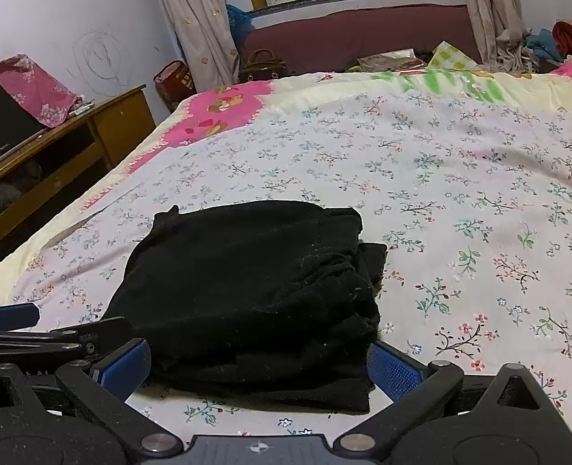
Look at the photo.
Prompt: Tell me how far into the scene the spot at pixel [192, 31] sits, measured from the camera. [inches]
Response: 76.2

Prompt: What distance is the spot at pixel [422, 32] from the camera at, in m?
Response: 1.747

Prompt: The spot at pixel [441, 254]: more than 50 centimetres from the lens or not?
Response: no

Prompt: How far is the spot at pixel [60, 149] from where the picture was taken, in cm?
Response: 109.3

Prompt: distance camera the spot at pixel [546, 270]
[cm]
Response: 27.2

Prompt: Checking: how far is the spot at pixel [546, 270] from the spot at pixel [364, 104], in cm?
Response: 54.2

